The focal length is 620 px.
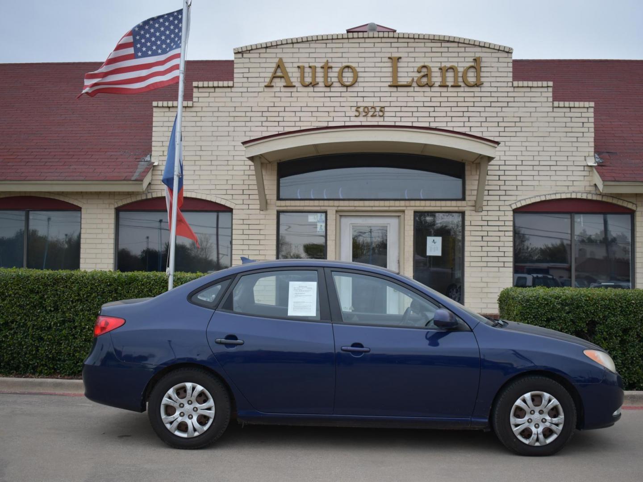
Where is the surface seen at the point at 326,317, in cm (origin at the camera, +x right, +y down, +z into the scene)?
(4, 65, 527)

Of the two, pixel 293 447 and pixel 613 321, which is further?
pixel 613 321

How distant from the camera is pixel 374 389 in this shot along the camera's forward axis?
511 centimetres

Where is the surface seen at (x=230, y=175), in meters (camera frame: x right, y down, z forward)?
(-1.54, -1.11, 10.54)

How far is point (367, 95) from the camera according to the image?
1054cm

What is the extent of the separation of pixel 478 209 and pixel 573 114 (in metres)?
2.33

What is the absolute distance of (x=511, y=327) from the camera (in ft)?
18.0

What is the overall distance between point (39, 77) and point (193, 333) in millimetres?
11348

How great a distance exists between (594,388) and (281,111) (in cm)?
707

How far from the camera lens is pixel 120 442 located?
545 cm

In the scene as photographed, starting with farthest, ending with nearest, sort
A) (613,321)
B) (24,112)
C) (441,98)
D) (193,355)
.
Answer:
(24,112) → (441,98) → (613,321) → (193,355)

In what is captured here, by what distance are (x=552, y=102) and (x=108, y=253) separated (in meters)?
7.92

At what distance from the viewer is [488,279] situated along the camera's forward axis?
1011cm

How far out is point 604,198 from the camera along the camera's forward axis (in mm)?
10139

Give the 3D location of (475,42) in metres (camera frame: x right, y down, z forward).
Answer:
(2.60, -3.35, 10.47)

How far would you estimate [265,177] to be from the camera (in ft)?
34.2

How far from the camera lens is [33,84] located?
13867 millimetres

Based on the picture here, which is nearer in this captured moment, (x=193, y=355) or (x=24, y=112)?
(x=193, y=355)

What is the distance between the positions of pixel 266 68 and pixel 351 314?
6521 millimetres

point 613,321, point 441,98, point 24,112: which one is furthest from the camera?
point 24,112

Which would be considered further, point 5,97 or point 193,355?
point 5,97

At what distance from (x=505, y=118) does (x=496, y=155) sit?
69 centimetres

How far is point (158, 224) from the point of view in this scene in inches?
420
